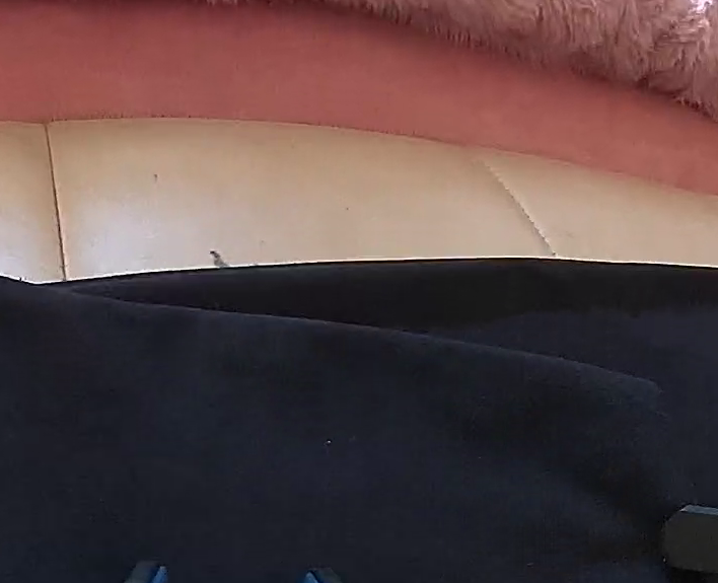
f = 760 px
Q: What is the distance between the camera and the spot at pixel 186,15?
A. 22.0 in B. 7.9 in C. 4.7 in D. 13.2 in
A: D
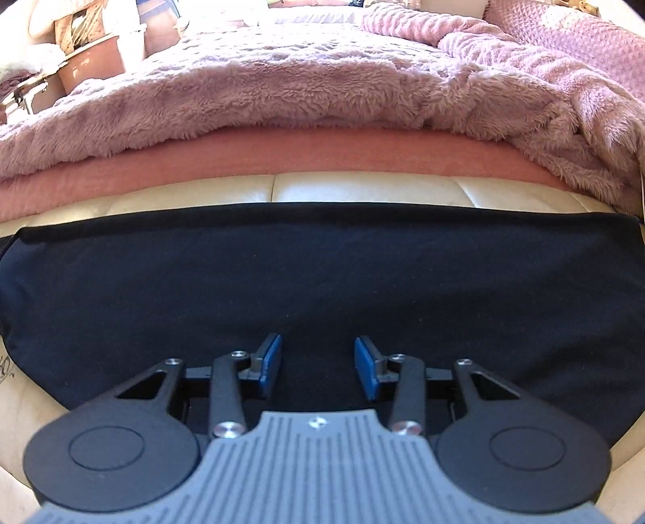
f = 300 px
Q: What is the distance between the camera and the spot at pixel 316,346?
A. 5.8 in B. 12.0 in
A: A
